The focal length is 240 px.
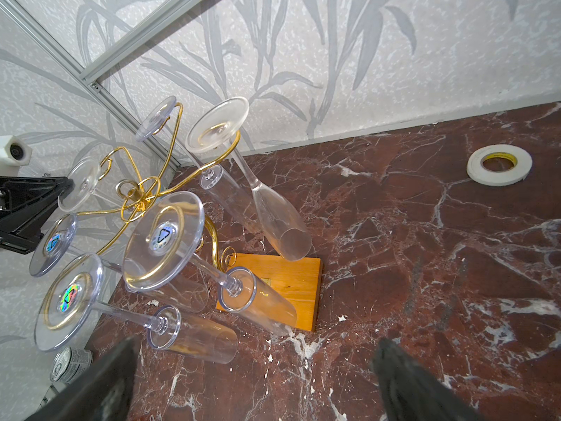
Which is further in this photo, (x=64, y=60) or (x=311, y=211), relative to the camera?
(x=64, y=60)

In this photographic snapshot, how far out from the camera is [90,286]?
0.539 feet

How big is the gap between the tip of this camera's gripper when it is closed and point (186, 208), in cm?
10.4

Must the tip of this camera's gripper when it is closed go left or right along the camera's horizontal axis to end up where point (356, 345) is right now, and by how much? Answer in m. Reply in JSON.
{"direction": "right", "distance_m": 0.127}

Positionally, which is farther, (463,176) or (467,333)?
(463,176)

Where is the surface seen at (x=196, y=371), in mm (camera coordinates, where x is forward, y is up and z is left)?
(460, -305, 172)

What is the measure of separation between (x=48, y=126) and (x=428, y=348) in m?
0.992

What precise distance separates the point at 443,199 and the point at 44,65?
102.8 cm

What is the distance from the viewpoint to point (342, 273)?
445mm

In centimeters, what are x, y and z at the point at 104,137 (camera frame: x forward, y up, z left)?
(73.7, 23.2, 59.9)

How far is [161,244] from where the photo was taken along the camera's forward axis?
155mm

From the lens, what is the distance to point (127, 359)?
80mm

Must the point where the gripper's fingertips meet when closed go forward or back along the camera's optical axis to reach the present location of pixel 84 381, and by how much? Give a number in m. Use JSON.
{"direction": "back", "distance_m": 0.030}

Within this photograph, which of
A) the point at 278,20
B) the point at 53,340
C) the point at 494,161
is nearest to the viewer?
the point at 53,340

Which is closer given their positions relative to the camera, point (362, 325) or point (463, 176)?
point (362, 325)

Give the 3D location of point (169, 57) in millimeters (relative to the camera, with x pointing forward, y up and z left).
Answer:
(579, 369, 287)

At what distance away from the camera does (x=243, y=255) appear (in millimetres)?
535

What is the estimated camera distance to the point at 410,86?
1.722 feet

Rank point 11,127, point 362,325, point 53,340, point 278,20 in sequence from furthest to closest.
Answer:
point 11,127, point 278,20, point 362,325, point 53,340

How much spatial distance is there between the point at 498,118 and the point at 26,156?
773 mm

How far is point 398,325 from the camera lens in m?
0.374

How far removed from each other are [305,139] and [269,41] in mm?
260

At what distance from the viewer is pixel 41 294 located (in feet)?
1.946

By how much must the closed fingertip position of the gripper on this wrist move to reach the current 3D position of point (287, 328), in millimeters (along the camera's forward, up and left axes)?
(253, -110, -21)

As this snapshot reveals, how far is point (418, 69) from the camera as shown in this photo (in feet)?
1.631

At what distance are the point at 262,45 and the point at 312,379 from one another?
607 mm

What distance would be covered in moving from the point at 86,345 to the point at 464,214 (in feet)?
3.212
